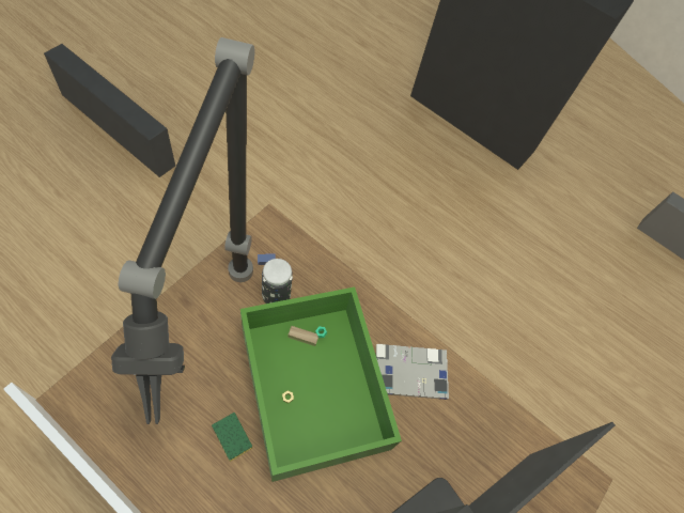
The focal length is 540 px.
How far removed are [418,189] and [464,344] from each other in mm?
783

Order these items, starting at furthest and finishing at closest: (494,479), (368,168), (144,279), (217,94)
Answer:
1. (368,168)
2. (494,479)
3. (217,94)
4. (144,279)

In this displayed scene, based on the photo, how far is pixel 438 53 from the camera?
258.0cm

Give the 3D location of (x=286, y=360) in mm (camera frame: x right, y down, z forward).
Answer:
(-144, 273, 1424)

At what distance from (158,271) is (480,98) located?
6.951 ft

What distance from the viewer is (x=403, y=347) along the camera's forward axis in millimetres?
1470

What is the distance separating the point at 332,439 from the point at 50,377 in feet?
3.971

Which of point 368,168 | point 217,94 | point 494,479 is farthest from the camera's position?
point 368,168

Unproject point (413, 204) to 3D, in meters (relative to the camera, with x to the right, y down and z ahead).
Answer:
(0.333, -0.243, 2.545)

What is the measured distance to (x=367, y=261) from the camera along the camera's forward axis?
7.764 feet

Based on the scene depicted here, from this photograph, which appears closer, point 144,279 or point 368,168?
point 144,279

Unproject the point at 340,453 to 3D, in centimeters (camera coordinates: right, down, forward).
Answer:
(-0.4, 44.1, 121.5)

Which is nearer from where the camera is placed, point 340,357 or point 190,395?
point 190,395

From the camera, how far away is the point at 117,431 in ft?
4.241

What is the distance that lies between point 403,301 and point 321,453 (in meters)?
1.059

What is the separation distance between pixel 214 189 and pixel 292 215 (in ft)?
1.222

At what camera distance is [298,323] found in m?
1.478

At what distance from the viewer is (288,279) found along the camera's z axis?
137.5 cm

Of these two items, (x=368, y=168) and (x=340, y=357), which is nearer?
(x=340, y=357)

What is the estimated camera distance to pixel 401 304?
2286 mm

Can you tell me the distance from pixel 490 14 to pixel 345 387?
67.66 inches

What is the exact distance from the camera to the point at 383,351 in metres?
1.458

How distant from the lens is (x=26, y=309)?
2.080m
